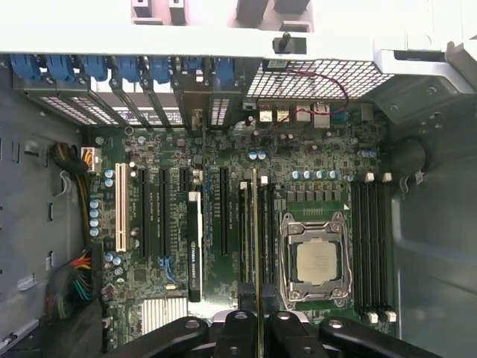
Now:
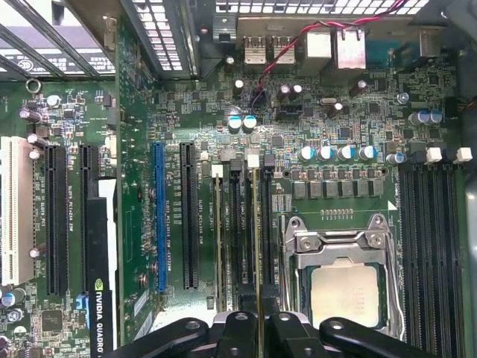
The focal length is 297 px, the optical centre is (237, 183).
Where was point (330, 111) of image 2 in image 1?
[310, 149]
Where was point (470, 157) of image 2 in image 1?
[390, 179]
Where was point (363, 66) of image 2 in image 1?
[328, 126]
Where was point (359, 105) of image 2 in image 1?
[327, 145]
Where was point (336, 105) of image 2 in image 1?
[313, 146]
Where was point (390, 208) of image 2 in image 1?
[345, 208]
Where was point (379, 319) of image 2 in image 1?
[337, 275]
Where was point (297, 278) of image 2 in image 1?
[288, 250]
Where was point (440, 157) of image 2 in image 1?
[373, 179]
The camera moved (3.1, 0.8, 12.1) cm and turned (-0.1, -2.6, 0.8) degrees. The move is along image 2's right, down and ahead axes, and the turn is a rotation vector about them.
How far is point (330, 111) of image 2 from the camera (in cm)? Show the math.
Match in image 1: (310, 149)
Lens distortion: small
Corrected for the turn = (310, 149) rotated by (0.1, 2.6, -0.8) degrees = (324, 147)
Shift in y = 147 - 111 = 36 px
Pixels from centre = 147 - 183 = -36 px
Depth = (focal length × move down - pixels from centre × move ahead) / shift = (297 × 0.8 - (-36) × 12.1) / 36 = (237.6 - (-435.6)) / 36 = 673.2 / 36 = 18.7 cm
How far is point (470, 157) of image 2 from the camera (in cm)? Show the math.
Match in image 1: (390, 179)
Lens distortion: small
Corrected for the turn = (390, 179) rotated by (0.1, 2.6, -0.8) degrees = (407, 176)
Shift in x = 407 - 470 = -63 px
Pixels from centre = 407 - 237 = 170 px
Depth = (focal length × move right - pixels from centre × move ahead) / shift = (297 × 3.1 - 170 × 12.1) / (-63) = (920.7 - 2057) / (-63) = -1136.3 / (-63) = 18.0 cm
